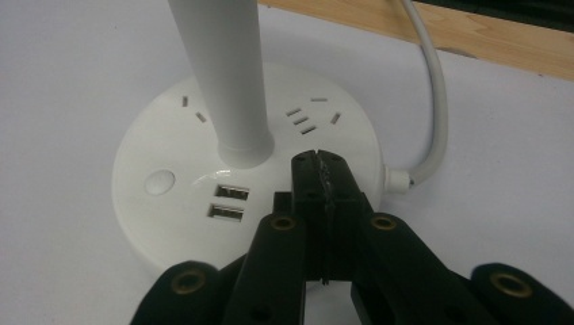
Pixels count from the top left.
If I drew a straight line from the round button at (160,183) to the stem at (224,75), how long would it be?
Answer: 5.8 centimetres
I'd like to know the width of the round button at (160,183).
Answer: 1.2 centimetres
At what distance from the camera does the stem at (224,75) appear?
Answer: 8.6 centimetres
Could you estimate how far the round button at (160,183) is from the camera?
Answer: 11.9 centimetres
